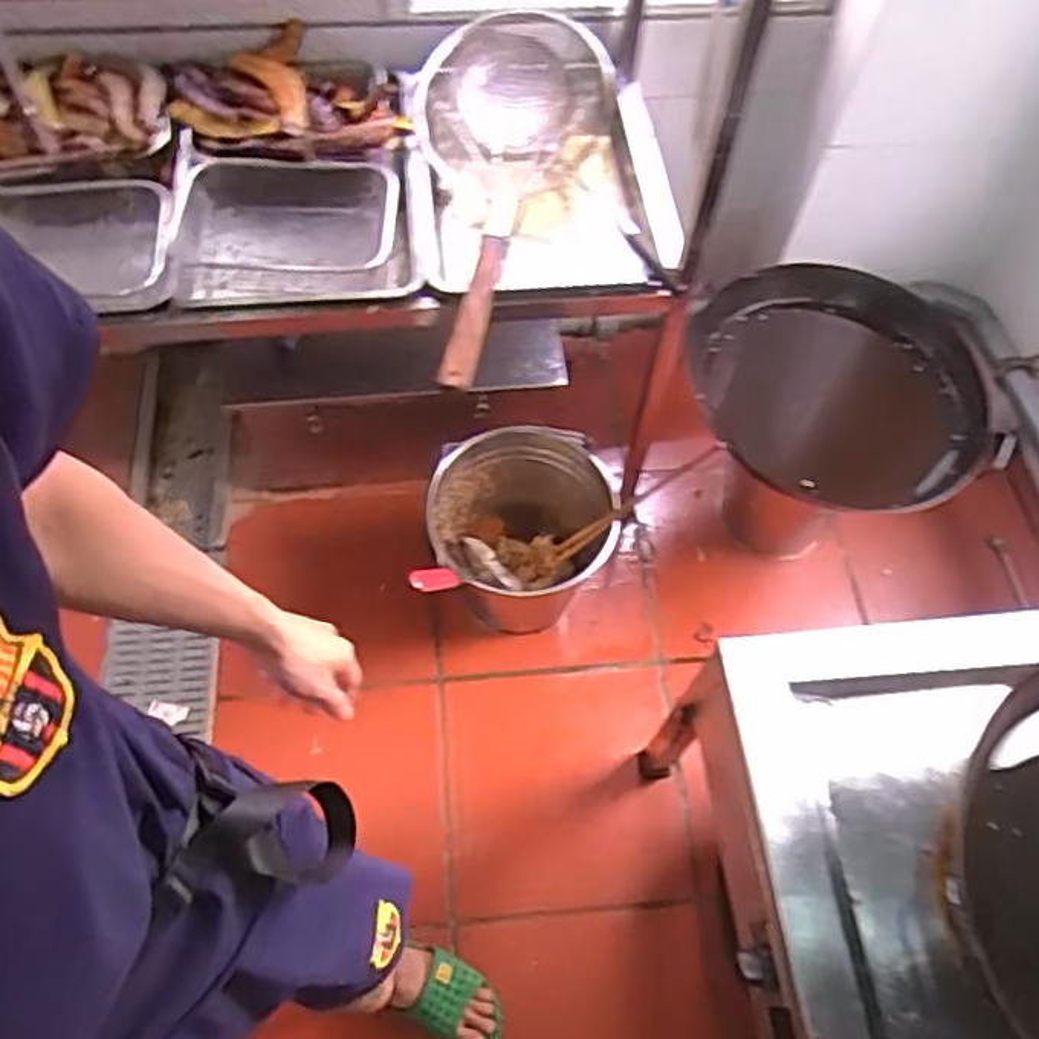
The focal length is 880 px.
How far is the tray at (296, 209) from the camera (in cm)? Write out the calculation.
Endpoints: (167, 275), (425, 275)
Physical span ≈ 36.2 cm
Span in the image = 425 − 167 = 258 px
Depth = focal length × physical span / span in the image = 880 × 36.2 / 258 = 123.5 cm
